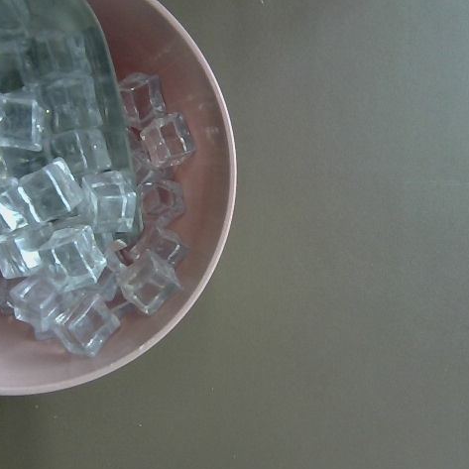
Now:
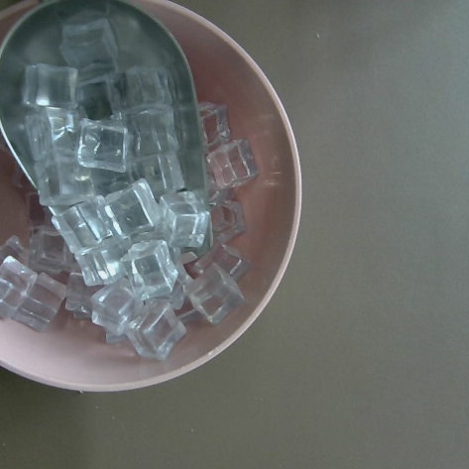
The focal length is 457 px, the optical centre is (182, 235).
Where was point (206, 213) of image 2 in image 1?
[133, 195]
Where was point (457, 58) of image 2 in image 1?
[408, 25]
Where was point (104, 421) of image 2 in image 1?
[45, 421]
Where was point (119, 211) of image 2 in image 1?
[33, 195]
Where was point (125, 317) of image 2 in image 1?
[50, 311]
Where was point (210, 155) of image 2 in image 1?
[143, 131]
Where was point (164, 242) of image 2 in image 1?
[88, 227]
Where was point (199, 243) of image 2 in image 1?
[128, 227]
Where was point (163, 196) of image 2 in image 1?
[84, 177]
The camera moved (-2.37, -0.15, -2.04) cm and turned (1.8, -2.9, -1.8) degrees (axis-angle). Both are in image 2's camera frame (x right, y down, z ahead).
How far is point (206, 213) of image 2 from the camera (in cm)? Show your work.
Same point in image 1: (133, 195)
Lens distortion: small
Corrected for the turn = (133, 195) rotated by (-1.8, 2.9, 1.8) degrees = (157, 208)
Shift in x = 157 - 206 = -49 px
Pixels from centre = 157 - 182 = -25 px
Depth = (focal length * move right - pixels from centre * move ahead) / shift = (457 * (-2.37) - (-25) * (-2.04)) / (-49) = (-1083.09 - 51) / (-49) = -1134.09 / (-49) = 23.1 cm
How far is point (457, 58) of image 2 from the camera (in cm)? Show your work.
Same point in image 1: (408, 25)
Lens distortion: small
Corrected for the turn = (408, 25) rotated by (-1.8, 2.9, 1.8) degrees = (441, 44)
Shift in x = 441 - 457 = -16 px
Pixels from centre = 441 - 182 = 259 px
Depth = (focal length * move right - pixels from centre * move ahead) / shift = (457 * (-2.37) - 259 * (-2.04)) / (-16) = (-1083.09 - (-528.36)) / (-16) = -554.73 / (-16) = 34.7 cm
